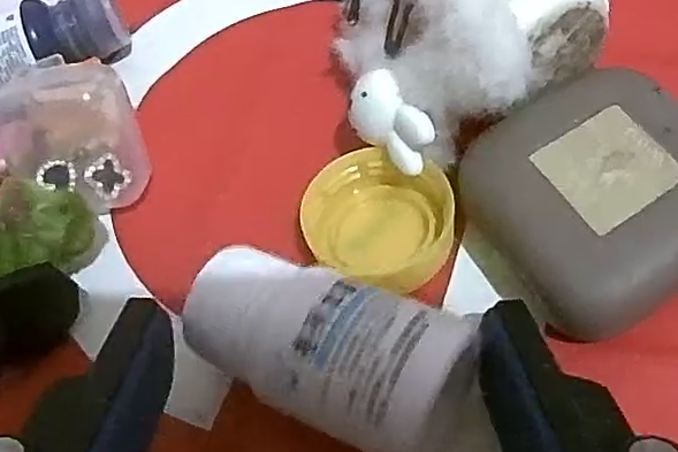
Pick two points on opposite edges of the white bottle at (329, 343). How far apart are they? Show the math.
Real size ≈ 2.3 cm
Edge pixels: (298, 419), (355, 282)
Apparent size = √((355 − 298)² + (419 − 282)²) = 148 px
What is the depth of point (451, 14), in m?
0.124
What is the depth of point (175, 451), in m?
0.124
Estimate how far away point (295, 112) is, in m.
0.172
